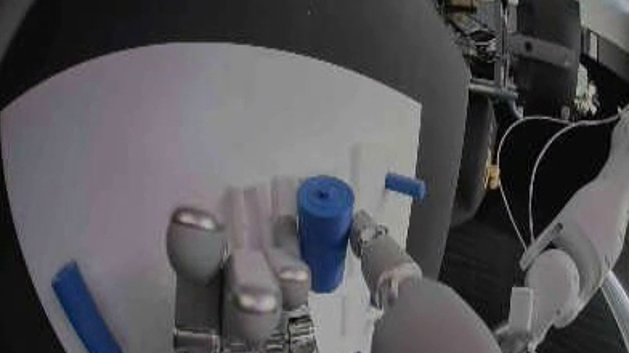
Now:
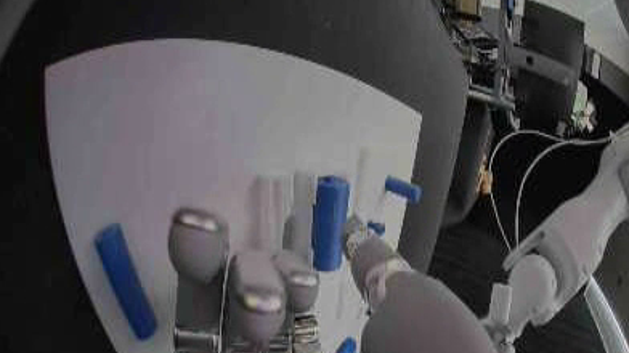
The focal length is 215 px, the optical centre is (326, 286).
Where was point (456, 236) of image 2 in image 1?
[467, 235]
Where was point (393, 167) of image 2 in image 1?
[394, 163]
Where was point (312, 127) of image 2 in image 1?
[295, 124]
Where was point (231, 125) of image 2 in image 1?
[196, 131]
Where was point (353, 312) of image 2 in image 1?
[360, 326]
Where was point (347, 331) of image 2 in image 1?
[354, 346]
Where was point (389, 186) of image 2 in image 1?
[390, 185]
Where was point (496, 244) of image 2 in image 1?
[510, 241]
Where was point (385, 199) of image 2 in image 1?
[387, 199]
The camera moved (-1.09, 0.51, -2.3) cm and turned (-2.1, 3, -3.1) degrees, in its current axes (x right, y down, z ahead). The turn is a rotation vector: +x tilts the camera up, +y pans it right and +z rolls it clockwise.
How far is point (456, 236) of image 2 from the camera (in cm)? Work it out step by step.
Same point in image 1: (467, 235)
Lens distortion: too large to triangulate
Estimated depth ≈ 206.5 cm
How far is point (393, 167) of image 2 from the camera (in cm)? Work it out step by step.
Same point in image 1: (394, 163)
Lens distortion: too large to triangulate
Estimated depth ≈ 24.4 cm
